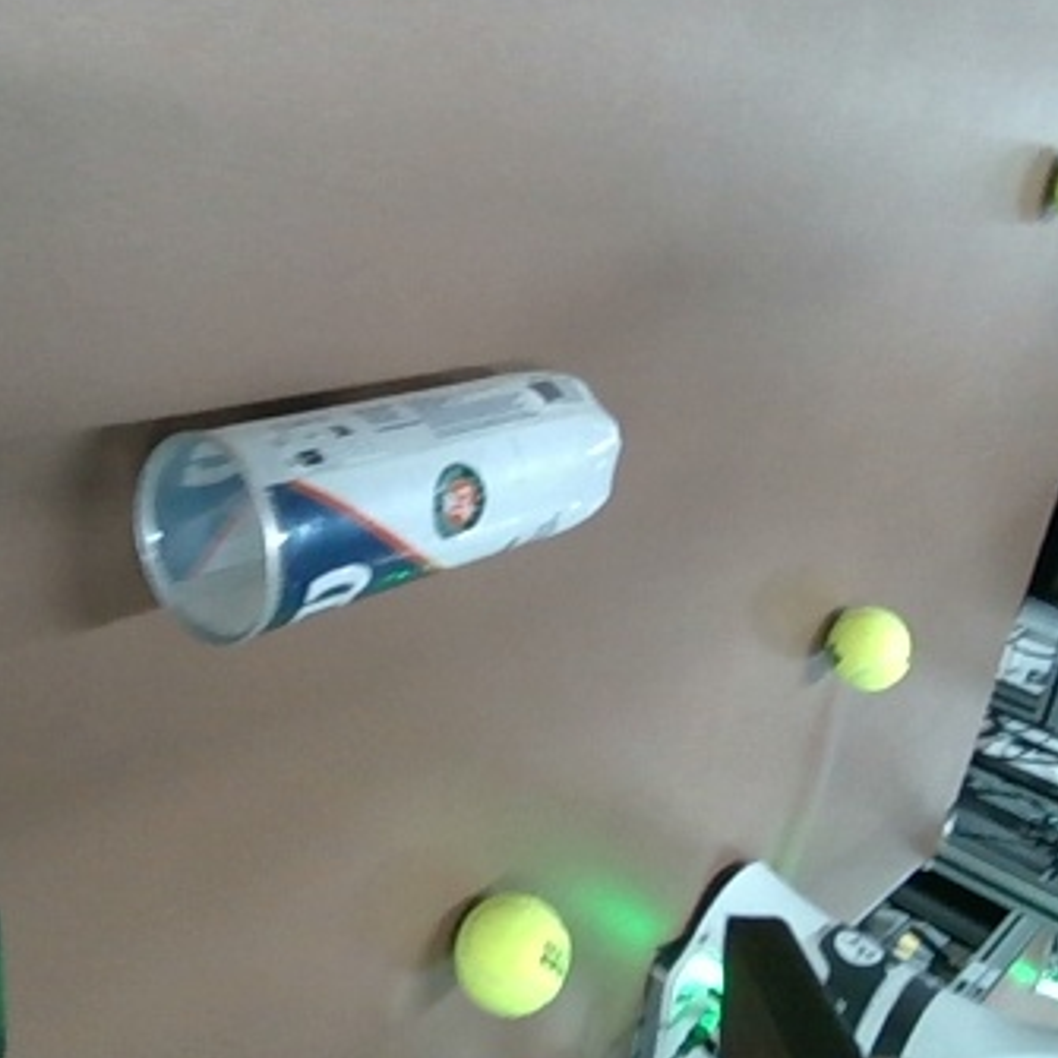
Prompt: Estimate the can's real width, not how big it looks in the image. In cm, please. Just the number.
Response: 7

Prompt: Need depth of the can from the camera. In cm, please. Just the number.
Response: 41

